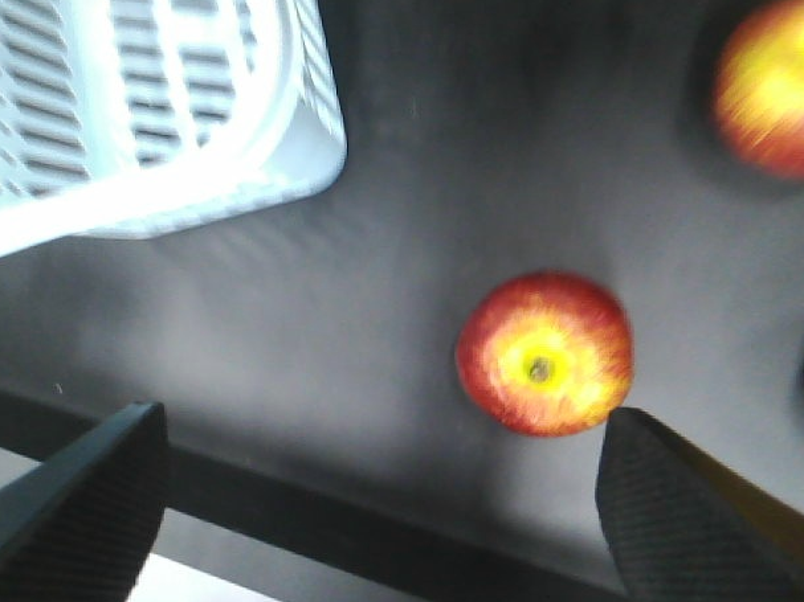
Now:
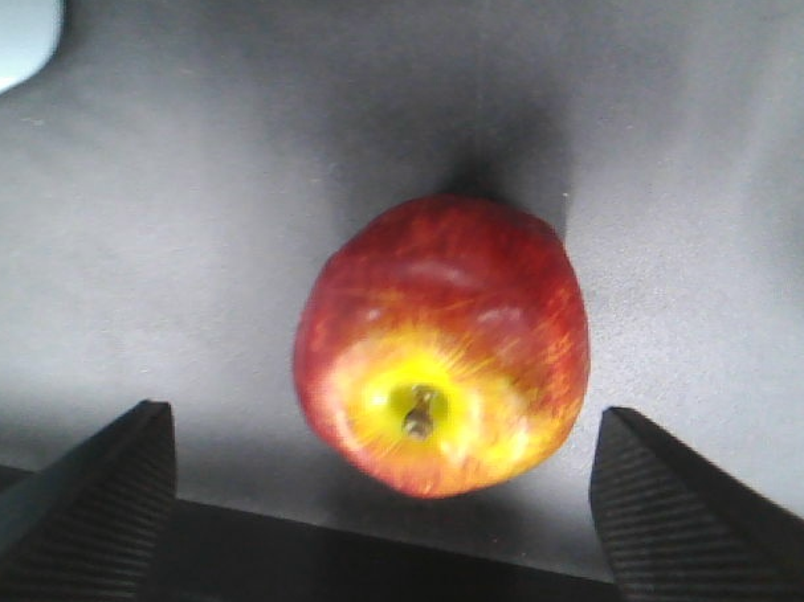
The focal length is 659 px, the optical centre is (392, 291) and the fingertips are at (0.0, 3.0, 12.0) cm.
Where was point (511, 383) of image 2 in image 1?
[594, 353]
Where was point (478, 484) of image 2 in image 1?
[566, 420]
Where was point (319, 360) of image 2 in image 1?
[485, 332]
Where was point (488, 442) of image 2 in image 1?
[577, 386]
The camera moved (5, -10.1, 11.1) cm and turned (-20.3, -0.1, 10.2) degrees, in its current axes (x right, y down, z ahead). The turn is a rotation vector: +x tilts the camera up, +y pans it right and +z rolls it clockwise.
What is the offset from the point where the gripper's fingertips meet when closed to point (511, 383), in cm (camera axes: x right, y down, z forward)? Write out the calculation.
Same point in image 1: (594, 353)
Lens distortion: small
With the camera's turn undone = (594, 353) rotated by (20.3, 0.1, -10.2) degrees = (590, 77)
Disparity in y = 77 − 383 = -306 px
Pixels from centre = 77 − 291 = -214 px
Depth = (focal length × move down − pixels from centre × move ahead) ÷ disparity = (659 × (-10.1) − (-214) × 11.1) ÷ (-306) = (-6655.9 − (-2375.4)) ÷ (-306) = -4280.5 ÷ (-306) = 14.0 cm
Right of the camera = (x − centre x) × depth ÷ focal length = (511 − 392) × 14.0 ÷ 659 = 2.5 cm
Down from the camera = (y − centre y) × depth ÷ focal length = (383 − 291) × 14.0 ÷ 659 = 2.0 cm
From the fingertips = (right, down, depth) − fingertips = (2.5, 2.0, 14.0) − (0.0, 3.0, 12.0) = (2.5, -1.0, 2.0) cm
Would closing now pinch that exact spot? no
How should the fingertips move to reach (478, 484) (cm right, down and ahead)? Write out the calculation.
Same point in image 1: (566, 420)
Lens distortion: small
With the camera's turn undone = (566, 420) rotated by (20.3, 0.1, -10.2) degrees = (567, 152)
Disparity in y = 152 − 484 = -332 px
Pixels from centre = 152 − 291 = -139 px
Depth = (focal length × move down − pixels from centre × move ahead) ÷ disparity = (659 × (-10.1) − (-139) × 11.1) ÷ (-332) = (-6655.9 − (-1542.9)) ÷ (-332) = -5113 ÷ (-332) = 15.4 cm
Right of the camera = (x − centre x) × depth ÷ focal length = (478 − 392) × 15.4 ÷ 659 = 2.0 cm
Down from the camera = (y − centre y) × depth ÷ focal length = (484 − 291) × 15.4 ÷ 659 = 4.5 cm
From the fingertips = (right, down, depth) − fingertips = (2.0, 4.5, 15.4) − (0.0, 3.0, 12.0) = (2.0, 1.5, 3.4) cm
Would closing now pinch that exact spot? no
